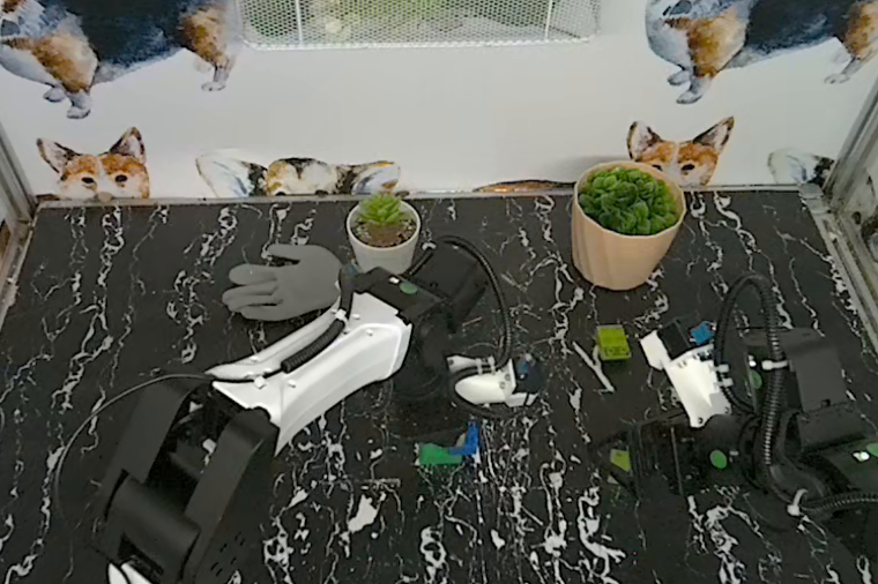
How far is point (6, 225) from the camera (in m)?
1.248
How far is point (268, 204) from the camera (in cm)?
124.5
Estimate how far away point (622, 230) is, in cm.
105.6
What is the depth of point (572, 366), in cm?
105.5
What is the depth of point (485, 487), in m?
0.957
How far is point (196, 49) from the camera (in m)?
1.109
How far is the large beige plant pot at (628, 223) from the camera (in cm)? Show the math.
Edge pixels: (572, 223), (683, 223)
Actual span ≈ 13.6 cm
Apparent span = 683 - 572 = 111 px
Focal length ≈ 860 px
Distance = focal length * actual span / apparent span = 860 * 13.6 / 111 = 105.4 cm
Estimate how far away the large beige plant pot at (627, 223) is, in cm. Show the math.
Edge pixels: (627, 159), (627, 287)
Actual span ≈ 16.4 cm
Apparent span = 287 - 159 = 128 px
Distance = focal length * actual span / apparent span = 860 * 16.4 / 128 = 110.2 cm
